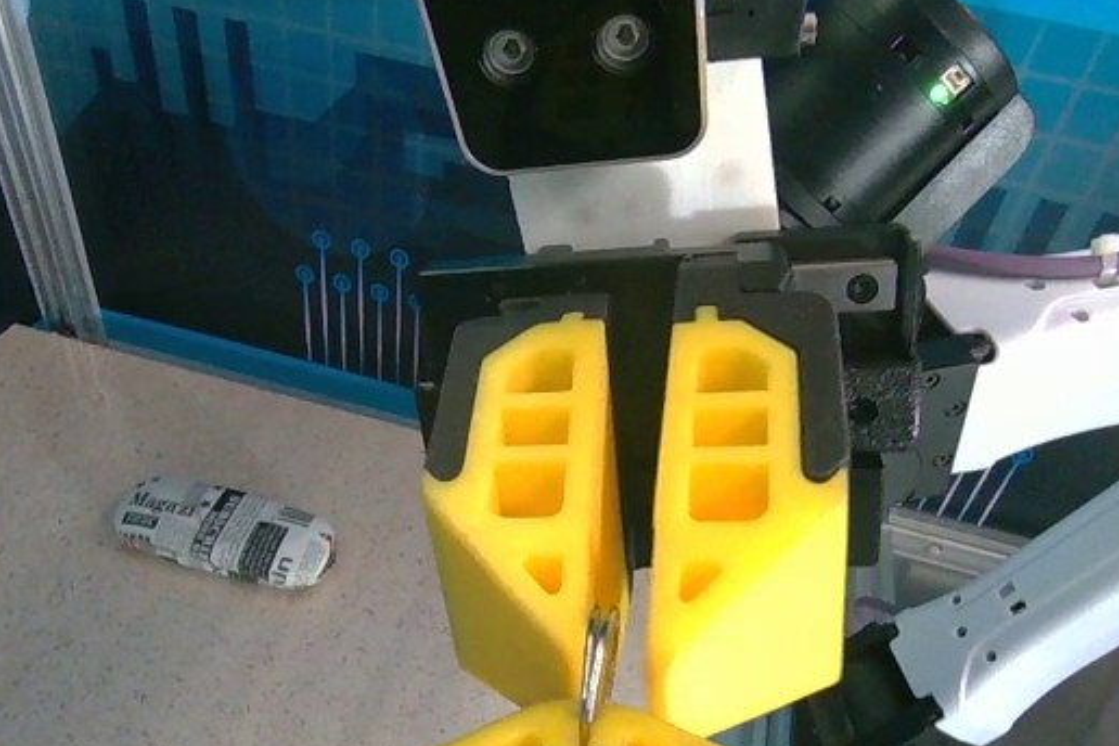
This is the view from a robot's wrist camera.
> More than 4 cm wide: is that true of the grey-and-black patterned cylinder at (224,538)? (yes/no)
yes
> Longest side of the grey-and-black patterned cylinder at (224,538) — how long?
16.1 cm
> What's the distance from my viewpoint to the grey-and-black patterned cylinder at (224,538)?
59.2 cm
